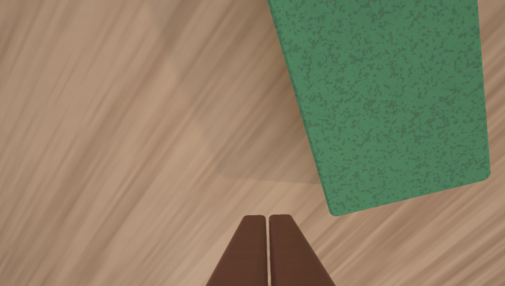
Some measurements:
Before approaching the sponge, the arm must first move 4.2 centimetres right and 3.4 centimetres up.
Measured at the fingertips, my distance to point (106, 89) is 9.6 centimetres.
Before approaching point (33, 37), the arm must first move 9.5 centimetres left and 4.9 centimetres up.
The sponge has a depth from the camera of 12.6 centimetres.
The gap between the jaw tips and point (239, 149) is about 6.2 centimetres.
